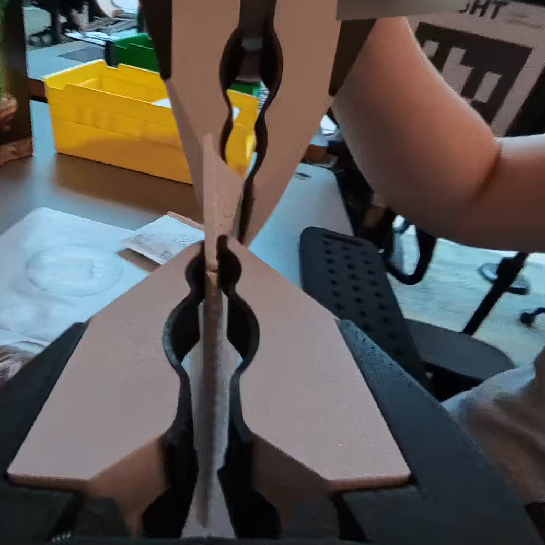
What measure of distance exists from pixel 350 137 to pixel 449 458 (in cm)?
31.5

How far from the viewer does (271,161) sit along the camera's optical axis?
0.157 meters

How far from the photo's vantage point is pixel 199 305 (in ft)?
0.445

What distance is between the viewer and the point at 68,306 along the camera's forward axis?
0.337m

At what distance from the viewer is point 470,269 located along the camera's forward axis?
2374mm

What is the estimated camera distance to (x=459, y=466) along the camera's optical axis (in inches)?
2.73

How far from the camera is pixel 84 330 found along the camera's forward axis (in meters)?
0.088

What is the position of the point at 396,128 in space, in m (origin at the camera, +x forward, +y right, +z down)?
(0.336, 0.089, -0.108)

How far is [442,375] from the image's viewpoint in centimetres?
58.5

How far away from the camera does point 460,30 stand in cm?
62.9

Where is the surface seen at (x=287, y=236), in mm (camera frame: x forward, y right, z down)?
(554, 13, -45)

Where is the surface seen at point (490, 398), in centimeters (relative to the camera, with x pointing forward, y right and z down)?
(38.3, 17.9, 10.8)

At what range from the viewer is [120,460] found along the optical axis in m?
0.063
